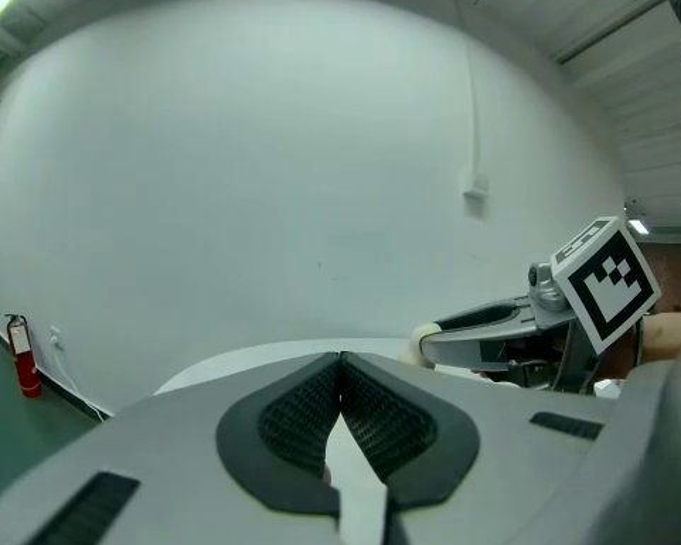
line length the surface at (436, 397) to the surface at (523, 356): 126 millimeters.
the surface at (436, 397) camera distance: 68 millimeters.
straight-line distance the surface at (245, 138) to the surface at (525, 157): 1200 millimeters.
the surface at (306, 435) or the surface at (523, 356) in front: The surface at (306, 435).
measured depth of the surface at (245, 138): 581 millimeters.
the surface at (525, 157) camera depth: 725 millimeters.
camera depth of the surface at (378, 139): 636 millimeters.
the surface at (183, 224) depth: 595 millimeters.
